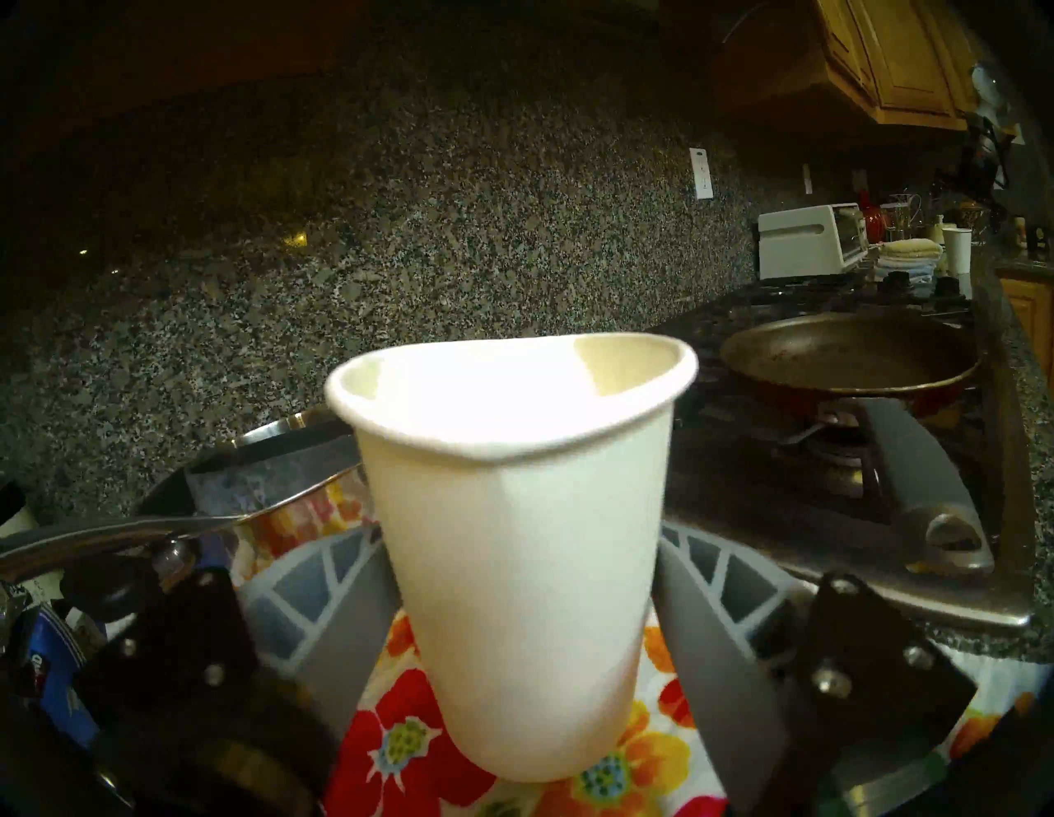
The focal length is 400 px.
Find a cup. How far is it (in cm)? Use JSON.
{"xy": [499, 549], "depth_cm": 6.4}
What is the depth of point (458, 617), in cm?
7.3
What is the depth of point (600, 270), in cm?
68.0
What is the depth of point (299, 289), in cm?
41.2
